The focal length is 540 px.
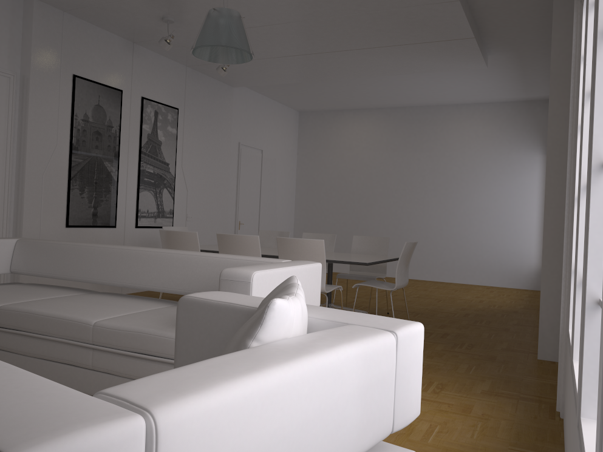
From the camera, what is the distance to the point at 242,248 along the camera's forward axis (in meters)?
5.11

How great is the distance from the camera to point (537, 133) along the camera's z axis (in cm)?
991

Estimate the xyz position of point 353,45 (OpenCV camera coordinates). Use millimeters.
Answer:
(660, -2280, 6772)

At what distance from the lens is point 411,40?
6499mm

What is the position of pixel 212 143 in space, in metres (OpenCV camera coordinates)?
(-1.46, -1.35, 8.76)

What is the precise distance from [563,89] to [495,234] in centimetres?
600

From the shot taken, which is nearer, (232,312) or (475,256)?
(232,312)

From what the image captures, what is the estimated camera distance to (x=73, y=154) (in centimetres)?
624

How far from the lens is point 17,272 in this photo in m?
3.96

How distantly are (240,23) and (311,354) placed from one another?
3.26 m

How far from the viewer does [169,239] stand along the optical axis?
17.9 ft

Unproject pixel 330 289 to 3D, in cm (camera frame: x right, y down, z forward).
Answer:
(26, 59, 497)

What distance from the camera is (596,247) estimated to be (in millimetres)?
1624

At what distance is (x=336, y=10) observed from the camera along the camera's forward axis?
18.6ft

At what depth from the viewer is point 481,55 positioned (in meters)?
6.93

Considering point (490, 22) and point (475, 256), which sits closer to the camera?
point (490, 22)

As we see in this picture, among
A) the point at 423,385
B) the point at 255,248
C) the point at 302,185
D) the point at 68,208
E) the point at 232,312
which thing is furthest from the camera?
the point at 302,185

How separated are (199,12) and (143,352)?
173 inches

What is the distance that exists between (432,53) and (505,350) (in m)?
3.93

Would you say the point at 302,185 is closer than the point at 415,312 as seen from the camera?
No

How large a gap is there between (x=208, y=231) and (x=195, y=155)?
1276 mm

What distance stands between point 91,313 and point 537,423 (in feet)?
8.44

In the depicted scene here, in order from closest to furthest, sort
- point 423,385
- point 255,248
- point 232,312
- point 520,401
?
point 232,312
point 520,401
point 423,385
point 255,248
